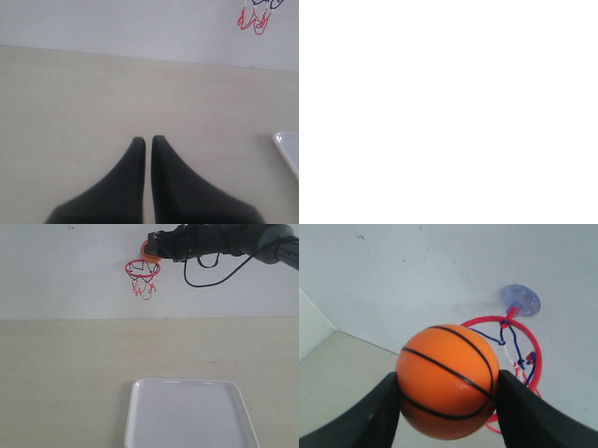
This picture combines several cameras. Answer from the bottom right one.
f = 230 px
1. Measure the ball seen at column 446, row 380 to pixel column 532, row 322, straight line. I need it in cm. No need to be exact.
around 18 cm
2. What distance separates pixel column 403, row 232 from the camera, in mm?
around 255 mm
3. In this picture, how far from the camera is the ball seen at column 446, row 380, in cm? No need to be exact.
around 10 cm
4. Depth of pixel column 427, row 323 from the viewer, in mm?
around 379 mm
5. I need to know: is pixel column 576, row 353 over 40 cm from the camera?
no
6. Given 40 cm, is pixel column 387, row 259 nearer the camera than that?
yes
